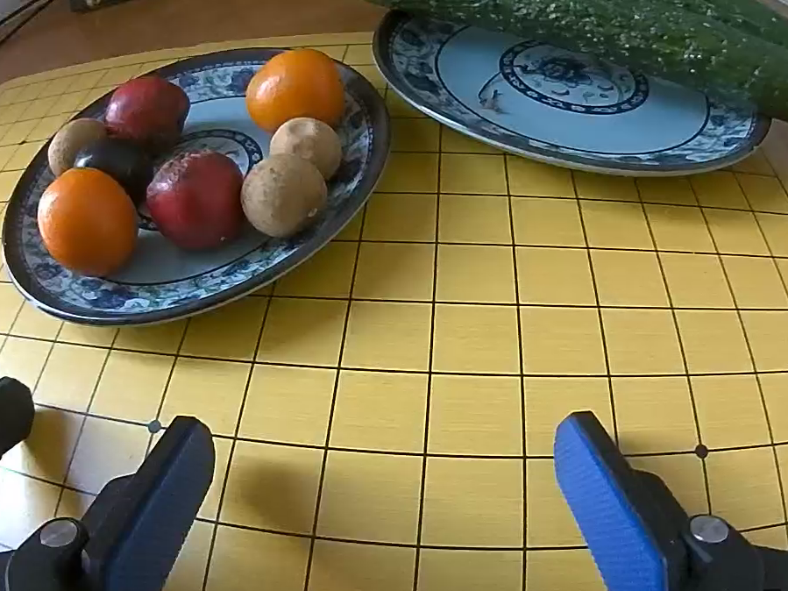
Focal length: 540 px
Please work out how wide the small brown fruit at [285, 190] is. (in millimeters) 24 millimetres
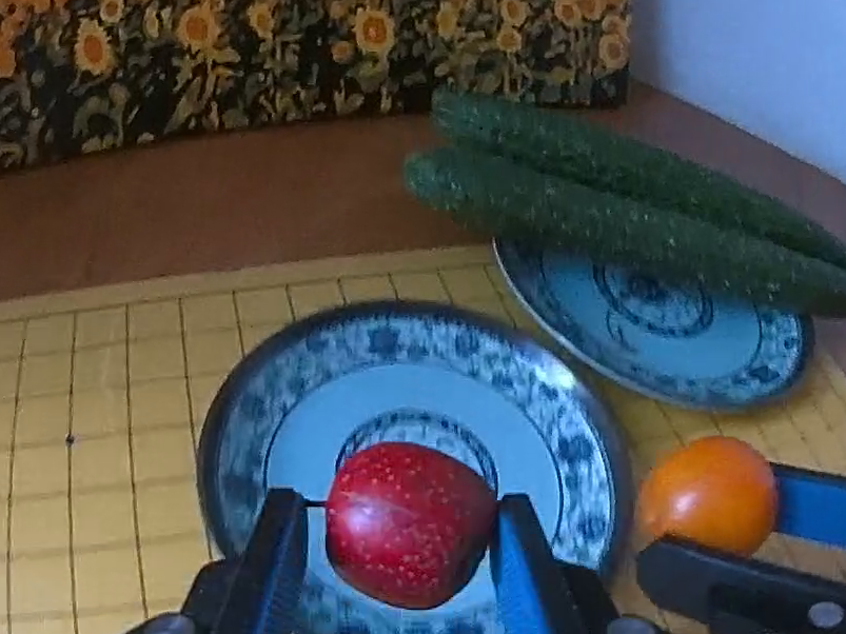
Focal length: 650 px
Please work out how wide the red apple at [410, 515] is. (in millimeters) 30 millimetres
